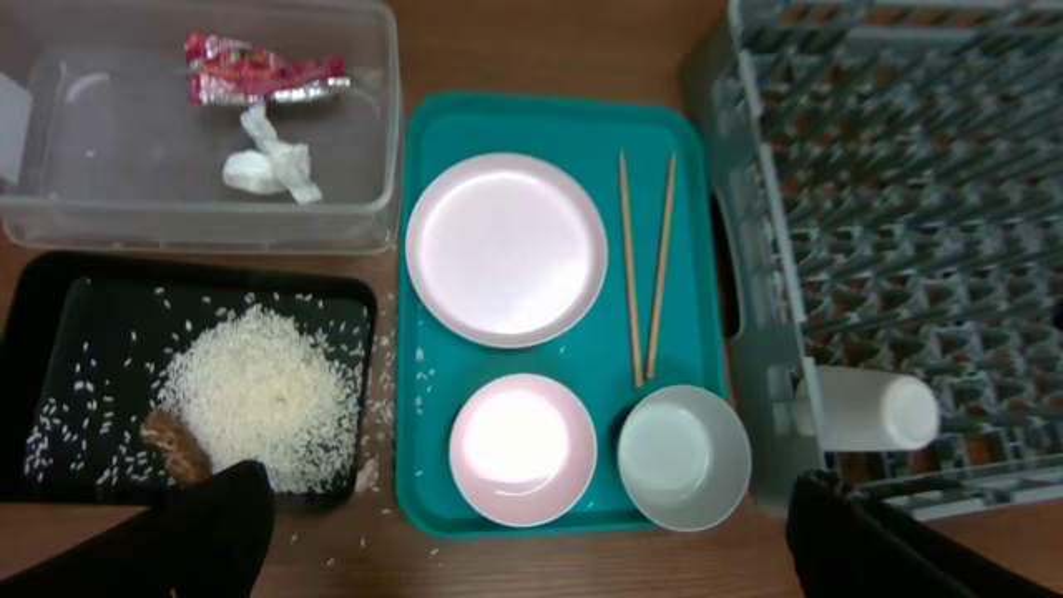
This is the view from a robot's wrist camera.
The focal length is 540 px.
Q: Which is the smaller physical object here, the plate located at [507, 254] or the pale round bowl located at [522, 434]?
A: The pale round bowl.
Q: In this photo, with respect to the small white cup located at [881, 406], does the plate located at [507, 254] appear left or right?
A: Left.
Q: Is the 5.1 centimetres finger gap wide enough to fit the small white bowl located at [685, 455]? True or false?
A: False.
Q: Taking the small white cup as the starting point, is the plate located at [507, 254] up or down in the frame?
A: Up.
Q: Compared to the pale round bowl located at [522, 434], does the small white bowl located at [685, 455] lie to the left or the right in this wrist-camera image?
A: Right.
